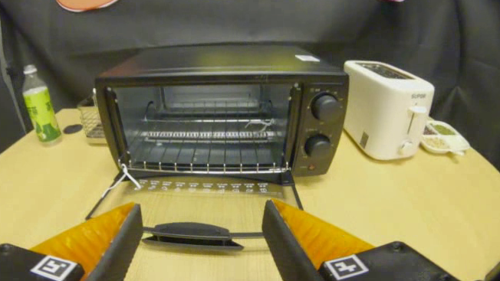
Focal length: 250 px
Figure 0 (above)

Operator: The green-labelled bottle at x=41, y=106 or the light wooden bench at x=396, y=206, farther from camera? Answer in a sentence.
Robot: Out of the green-labelled bottle at x=41, y=106 and the light wooden bench at x=396, y=206, the one further from the camera is the green-labelled bottle.
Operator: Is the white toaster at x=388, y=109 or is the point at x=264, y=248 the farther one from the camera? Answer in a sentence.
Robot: Comparing how far the white toaster at x=388, y=109 and the point at x=264, y=248 are from the camera, the farther is the white toaster at x=388, y=109.
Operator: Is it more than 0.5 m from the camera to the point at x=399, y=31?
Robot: Yes
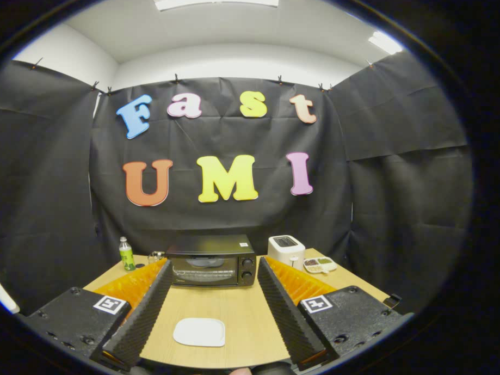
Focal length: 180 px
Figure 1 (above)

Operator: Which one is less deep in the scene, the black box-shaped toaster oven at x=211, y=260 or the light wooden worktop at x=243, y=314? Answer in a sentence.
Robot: Of the two, the black box-shaped toaster oven at x=211, y=260 and the light wooden worktop at x=243, y=314, the one nearest the camera is the light wooden worktop.
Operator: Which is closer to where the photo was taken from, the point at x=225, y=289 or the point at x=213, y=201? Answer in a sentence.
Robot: Of the point at x=225, y=289 and the point at x=213, y=201, the shallower in depth is the point at x=225, y=289.
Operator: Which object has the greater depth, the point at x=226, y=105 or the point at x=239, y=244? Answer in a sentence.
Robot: From the camera's viewpoint, the farther of the point at x=226, y=105 and the point at x=239, y=244 is the point at x=226, y=105.
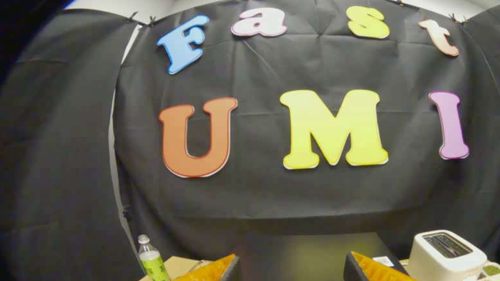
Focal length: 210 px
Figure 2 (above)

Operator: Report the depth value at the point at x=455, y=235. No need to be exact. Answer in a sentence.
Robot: Looking through the camera, the point at x=455, y=235 is about 0.27 m away.
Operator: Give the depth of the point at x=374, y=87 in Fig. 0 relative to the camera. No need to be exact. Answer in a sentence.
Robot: From the lens, the point at x=374, y=87 in Fig. 0 is about 0.39 m away.
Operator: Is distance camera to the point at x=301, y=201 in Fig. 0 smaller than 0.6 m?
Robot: Yes
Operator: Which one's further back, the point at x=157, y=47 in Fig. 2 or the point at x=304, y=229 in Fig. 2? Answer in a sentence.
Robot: Of the point at x=157, y=47 in Fig. 2 and the point at x=304, y=229 in Fig. 2, the one with the larger depth is the point at x=157, y=47 in Fig. 2.
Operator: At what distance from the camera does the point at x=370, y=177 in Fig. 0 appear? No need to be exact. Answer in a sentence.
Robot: The camera sees the point at x=370, y=177 in Fig. 0 at a depth of 0.39 m.
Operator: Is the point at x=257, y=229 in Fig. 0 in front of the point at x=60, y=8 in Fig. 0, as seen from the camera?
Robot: Yes
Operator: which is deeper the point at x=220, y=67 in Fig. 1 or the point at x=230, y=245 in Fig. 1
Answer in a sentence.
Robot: Of the point at x=220, y=67 in Fig. 1 and the point at x=230, y=245 in Fig. 1, the one farther from the camera is the point at x=220, y=67 in Fig. 1.
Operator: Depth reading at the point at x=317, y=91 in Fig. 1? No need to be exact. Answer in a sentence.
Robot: Looking through the camera, the point at x=317, y=91 in Fig. 1 is about 1.27 m away.
